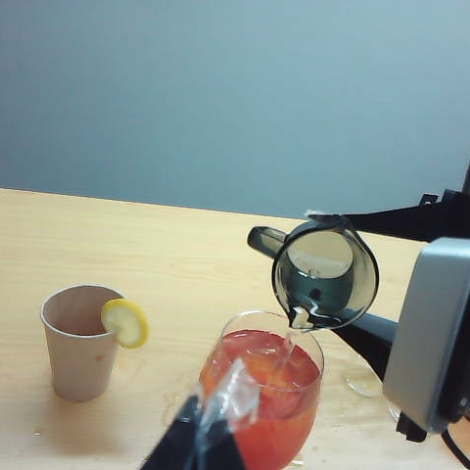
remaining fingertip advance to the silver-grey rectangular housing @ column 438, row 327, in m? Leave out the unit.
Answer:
0.062
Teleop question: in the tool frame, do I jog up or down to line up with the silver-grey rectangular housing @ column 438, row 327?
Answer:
down
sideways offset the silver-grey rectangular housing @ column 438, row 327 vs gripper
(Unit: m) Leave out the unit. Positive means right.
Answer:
0.078
